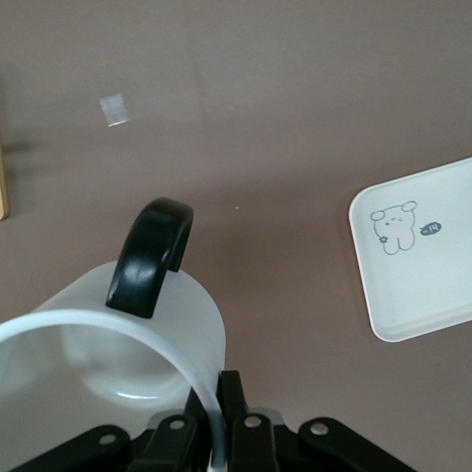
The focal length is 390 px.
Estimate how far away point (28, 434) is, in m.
0.15
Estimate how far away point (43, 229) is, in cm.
45.6
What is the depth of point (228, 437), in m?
0.12
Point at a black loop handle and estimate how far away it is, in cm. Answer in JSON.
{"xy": [150, 257], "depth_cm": 12.2}
